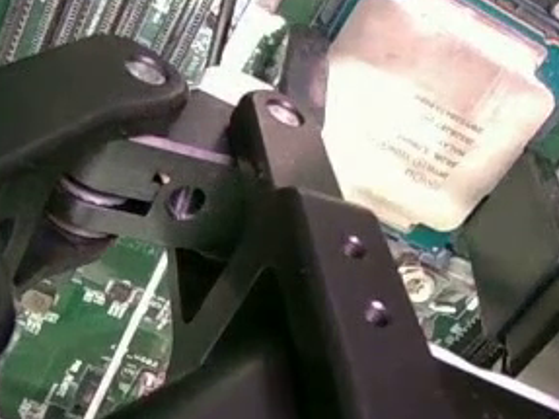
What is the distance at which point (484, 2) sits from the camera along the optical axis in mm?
137

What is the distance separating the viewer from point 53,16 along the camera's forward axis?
0.149 metres

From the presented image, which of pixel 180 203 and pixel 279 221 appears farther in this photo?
pixel 180 203

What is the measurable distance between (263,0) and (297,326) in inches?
3.21

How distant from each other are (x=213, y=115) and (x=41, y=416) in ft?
0.451

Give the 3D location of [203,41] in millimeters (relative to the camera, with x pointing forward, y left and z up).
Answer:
(150, 14, 32)

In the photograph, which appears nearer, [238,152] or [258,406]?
[258,406]

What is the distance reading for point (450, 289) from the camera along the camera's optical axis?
0.569ft

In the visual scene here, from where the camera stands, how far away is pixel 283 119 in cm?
11.3

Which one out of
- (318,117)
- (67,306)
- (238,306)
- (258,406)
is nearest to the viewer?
(258,406)

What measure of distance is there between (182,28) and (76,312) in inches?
3.32

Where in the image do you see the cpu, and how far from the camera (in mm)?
[437,117], 147 mm

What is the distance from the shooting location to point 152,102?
4.14 inches

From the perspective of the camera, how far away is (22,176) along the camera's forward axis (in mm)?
87

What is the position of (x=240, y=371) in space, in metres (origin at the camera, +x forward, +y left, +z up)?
(0.076, 0.004, -0.016)

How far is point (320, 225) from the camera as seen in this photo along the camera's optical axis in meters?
0.088

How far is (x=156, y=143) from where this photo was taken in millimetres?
107
